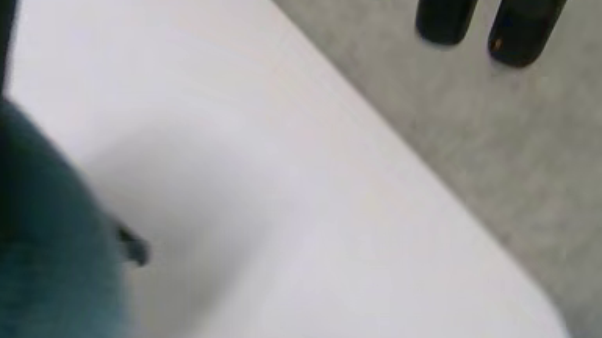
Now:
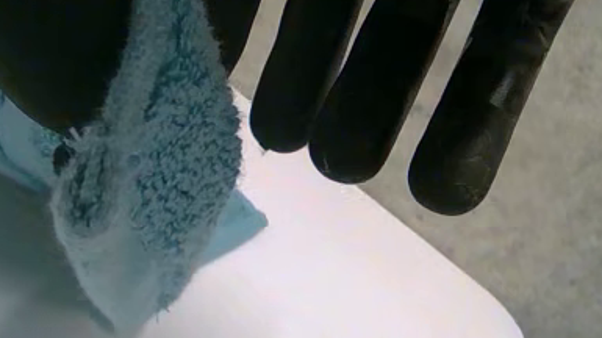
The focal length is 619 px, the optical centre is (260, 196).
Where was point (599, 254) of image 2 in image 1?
out of view
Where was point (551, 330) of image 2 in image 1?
out of view
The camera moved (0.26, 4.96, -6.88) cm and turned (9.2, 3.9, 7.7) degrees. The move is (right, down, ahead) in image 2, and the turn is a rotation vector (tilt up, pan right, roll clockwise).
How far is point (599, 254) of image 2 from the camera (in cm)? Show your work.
In image 1: out of view, so can't triangulate
Estimated depth ~ 64.6 cm
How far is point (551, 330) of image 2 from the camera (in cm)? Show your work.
In image 1: out of view, so can't triangulate
Estimated depth ~ 68.6 cm
